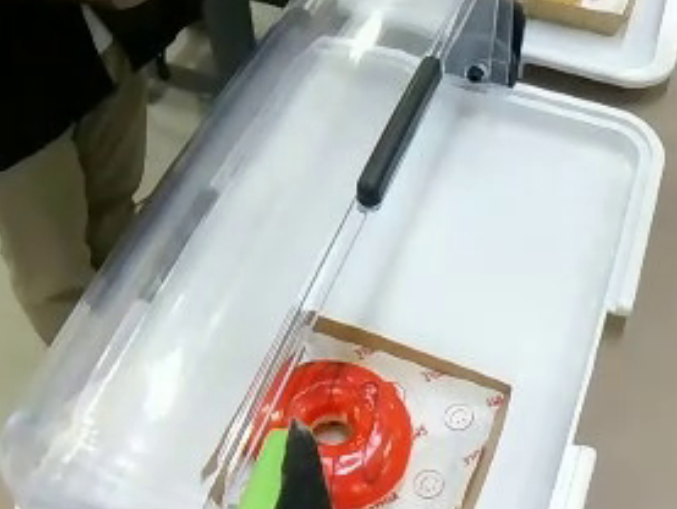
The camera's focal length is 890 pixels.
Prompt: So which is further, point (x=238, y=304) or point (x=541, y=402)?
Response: Point (x=541, y=402).

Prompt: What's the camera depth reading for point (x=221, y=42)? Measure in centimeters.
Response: Roughly 179.6 centimeters.

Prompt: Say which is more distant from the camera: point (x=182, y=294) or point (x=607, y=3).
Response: Point (x=607, y=3).

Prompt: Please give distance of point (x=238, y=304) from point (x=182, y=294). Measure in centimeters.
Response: Roughly 3.6 centimeters.

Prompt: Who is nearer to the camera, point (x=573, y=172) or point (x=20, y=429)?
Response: Point (x=20, y=429).

